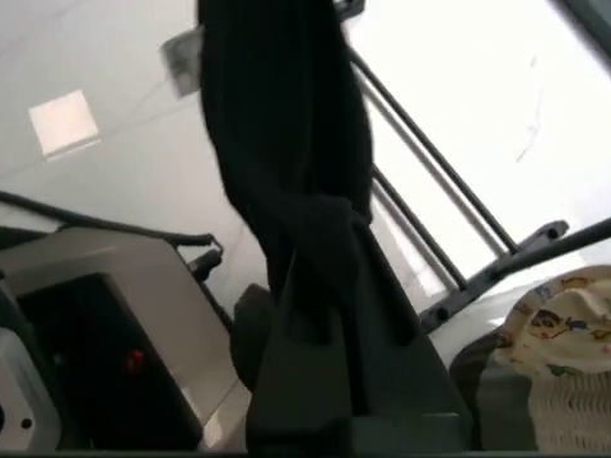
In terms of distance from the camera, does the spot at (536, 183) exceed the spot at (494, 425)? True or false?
true
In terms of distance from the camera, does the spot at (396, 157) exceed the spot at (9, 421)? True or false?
true
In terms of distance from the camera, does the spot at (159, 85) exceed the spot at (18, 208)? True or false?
true
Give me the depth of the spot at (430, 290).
I'd estimate 33.5 inches.
